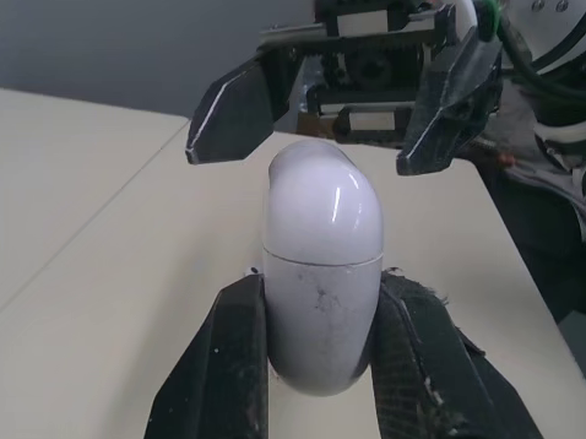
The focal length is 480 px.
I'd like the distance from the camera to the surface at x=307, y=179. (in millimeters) About 82mm
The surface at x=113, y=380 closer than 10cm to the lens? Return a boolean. False
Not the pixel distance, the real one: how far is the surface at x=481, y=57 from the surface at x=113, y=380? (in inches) About 8.7in
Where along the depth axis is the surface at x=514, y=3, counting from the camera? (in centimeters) About 24.0cm
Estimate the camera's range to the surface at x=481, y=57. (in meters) About 0.138m
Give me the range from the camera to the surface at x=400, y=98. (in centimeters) About 15.9cm
